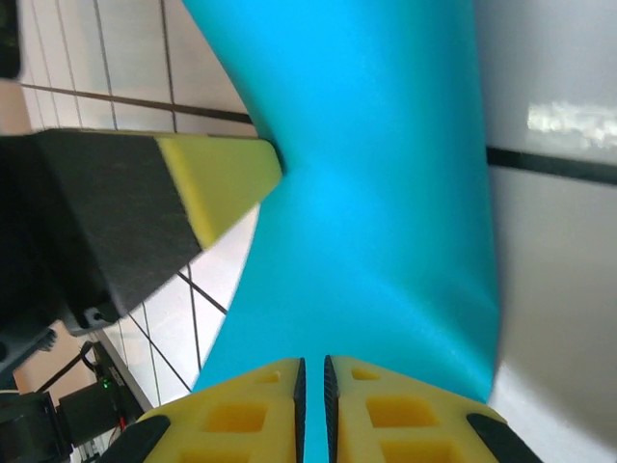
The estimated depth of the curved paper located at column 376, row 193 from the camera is 10.2 cm.
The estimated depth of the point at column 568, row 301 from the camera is 7.7 cm.
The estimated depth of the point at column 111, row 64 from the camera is 24.3 cm.
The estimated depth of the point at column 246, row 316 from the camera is 17.4 cm.
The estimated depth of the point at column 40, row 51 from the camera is 39.3 cm.
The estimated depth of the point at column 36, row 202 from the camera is 11.0 cm.
